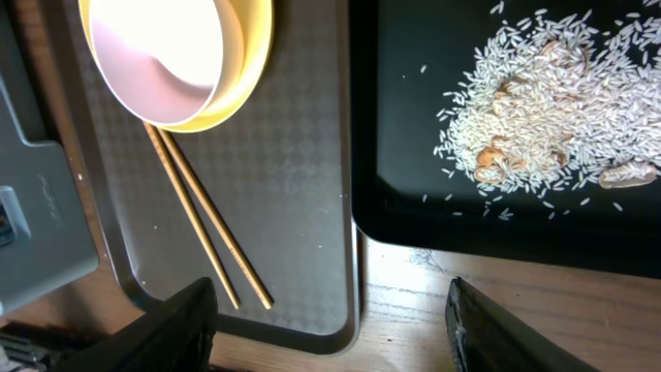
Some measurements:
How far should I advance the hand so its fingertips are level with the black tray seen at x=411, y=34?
6.9 inches.

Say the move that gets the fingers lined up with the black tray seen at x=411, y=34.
2.2 inches right, 2.7 inches up.

